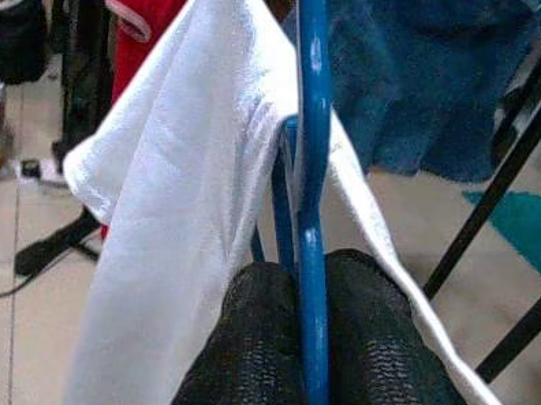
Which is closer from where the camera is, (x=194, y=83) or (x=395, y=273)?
(x=395, y=273)

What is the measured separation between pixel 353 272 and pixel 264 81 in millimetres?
60

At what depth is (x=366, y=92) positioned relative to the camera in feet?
2.355

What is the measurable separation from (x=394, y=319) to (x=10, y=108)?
1.404m

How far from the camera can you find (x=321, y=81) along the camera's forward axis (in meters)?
0.082

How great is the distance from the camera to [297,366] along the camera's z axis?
0.220ft

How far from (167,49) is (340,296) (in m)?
0.206

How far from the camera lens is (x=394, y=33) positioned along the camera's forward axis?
67.7cm

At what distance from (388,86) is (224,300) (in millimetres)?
679

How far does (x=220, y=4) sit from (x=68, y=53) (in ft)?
3.277

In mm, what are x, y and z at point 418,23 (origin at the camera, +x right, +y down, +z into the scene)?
(178, -215, 670)

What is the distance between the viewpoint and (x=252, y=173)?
0.380 feet

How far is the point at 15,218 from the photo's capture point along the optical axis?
3.425ft

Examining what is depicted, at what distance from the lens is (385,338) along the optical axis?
2.71 inches

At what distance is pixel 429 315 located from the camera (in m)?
0.089

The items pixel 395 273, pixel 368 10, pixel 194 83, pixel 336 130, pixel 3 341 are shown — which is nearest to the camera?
pixel 395 273

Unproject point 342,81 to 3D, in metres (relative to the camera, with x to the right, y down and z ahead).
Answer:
(0.090, -0.152, 0.695)

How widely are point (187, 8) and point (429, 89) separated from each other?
0.555 meters

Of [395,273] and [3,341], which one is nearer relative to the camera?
[395,273]

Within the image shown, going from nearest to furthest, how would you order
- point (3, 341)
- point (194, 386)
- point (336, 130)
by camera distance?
point (194, 386)
point (336, 130)
point (3, 341)

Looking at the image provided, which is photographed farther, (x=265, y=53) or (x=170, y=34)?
(x=170, y=34)

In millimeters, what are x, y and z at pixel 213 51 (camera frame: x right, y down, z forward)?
(-23, -60, 220)

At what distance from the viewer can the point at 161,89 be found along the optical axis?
248 millimetres
